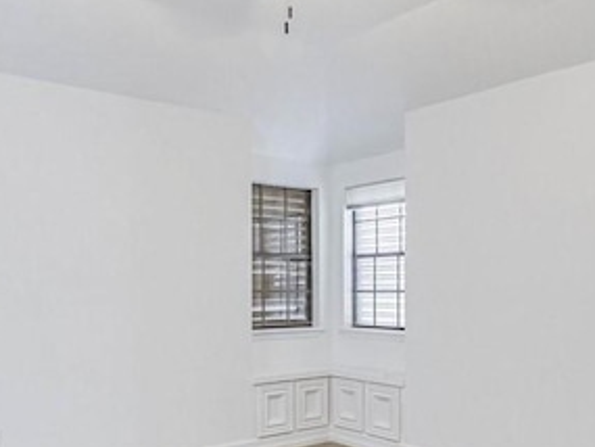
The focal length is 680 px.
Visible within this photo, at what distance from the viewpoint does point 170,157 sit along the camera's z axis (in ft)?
14.4

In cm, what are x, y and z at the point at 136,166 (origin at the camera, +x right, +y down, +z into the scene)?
(-100, -35, 425)

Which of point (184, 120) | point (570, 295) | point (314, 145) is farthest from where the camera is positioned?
point (314, 145)

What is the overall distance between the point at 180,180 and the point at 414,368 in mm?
1984

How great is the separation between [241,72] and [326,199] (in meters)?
1.75

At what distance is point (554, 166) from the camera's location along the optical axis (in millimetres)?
3858

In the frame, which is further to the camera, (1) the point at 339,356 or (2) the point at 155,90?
(1) the point at 339,356

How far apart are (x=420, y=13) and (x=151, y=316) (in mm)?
2356

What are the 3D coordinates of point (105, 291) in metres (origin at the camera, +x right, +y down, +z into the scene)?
(-1.16, 0.41, 4.04)

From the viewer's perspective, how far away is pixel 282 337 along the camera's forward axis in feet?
17.3

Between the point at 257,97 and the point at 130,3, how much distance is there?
124 cm

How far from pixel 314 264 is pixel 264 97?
165cm

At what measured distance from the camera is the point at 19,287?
372cm

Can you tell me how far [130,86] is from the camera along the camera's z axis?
4157 millimetres

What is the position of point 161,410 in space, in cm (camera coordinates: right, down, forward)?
(-87, 119, 420)

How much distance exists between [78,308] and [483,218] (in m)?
2.49

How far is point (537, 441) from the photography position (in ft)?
12.4

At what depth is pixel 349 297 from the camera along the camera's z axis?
563 centimetres

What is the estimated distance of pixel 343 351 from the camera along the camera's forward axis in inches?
220

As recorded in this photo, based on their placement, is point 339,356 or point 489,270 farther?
point 339,356

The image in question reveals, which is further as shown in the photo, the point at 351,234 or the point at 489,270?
the point at 351,234

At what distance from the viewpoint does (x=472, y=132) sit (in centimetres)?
429

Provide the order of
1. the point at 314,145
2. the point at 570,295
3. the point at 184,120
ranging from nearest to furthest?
1. the point at 570,295
2. the point at 184,120
3. the point at 314,145
